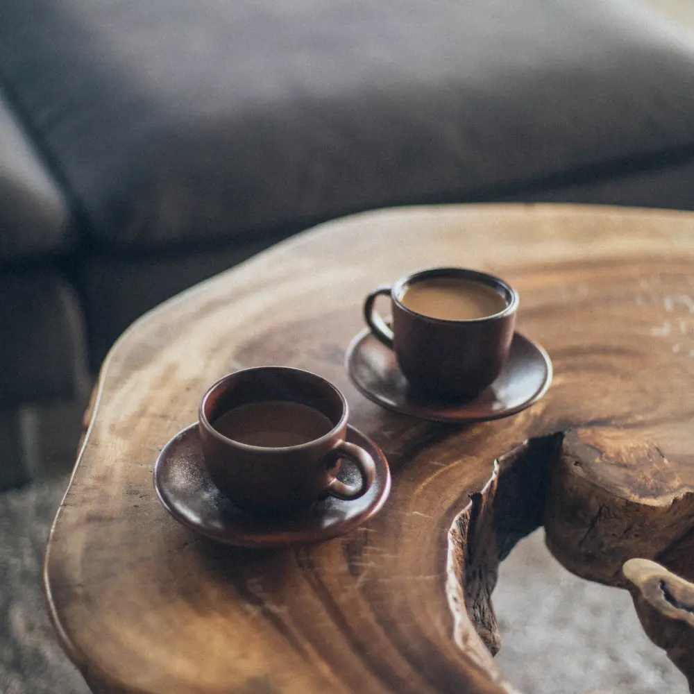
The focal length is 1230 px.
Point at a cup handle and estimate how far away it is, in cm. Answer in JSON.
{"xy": [377, 316], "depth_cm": 91.5}
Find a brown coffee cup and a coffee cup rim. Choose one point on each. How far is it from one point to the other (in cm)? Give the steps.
Brown coffee cup: pixel (278, 440), depth ≈ 74.2 cm
Coffee cup rim: pixel (263, 447), depth ≈ 70.5 cm
Gap across the image ≈ 0.7 cm
Depth gap = 74.2 - 70.5 = 3.7 cm
Total distance = √(gap across the image² + depth gap²) = √(0.7² + 3.7²) = 3.8 cm
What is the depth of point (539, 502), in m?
0.887
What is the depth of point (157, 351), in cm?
91.5
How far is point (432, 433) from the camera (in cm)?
84.2
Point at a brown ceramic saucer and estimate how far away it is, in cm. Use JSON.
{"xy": [252, 529], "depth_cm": 72.0}
